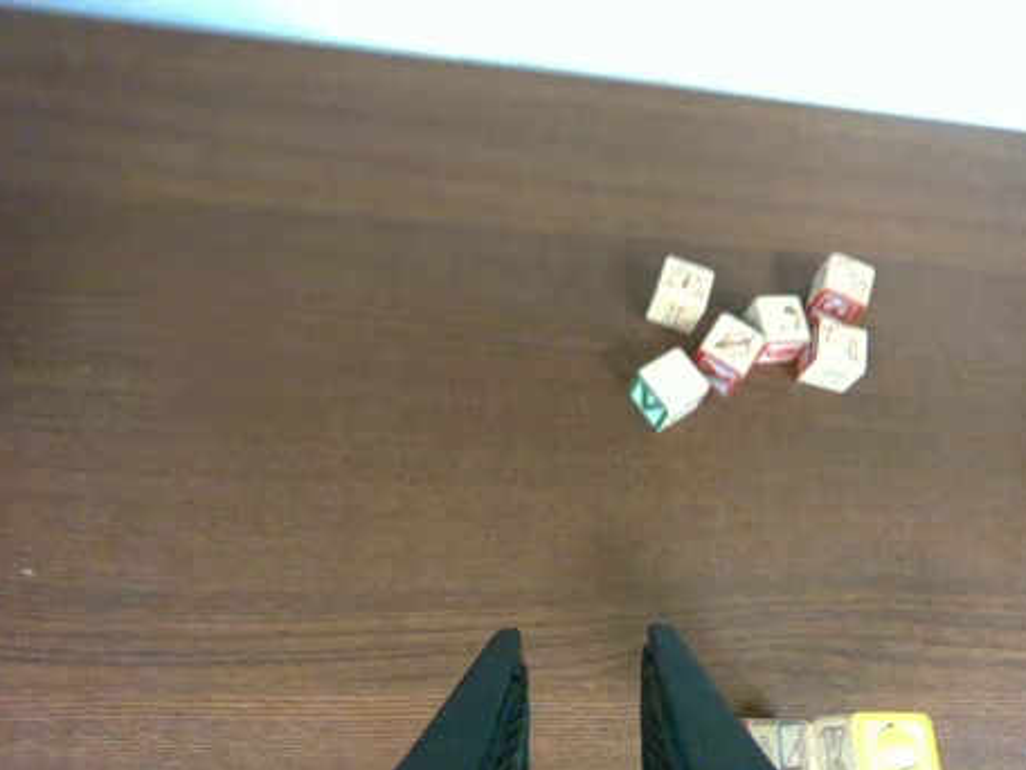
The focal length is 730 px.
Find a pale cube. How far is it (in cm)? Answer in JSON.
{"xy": [687, 280], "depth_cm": 43.5}
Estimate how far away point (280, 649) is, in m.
0.342
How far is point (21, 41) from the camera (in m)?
0.464
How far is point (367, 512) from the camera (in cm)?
37.6
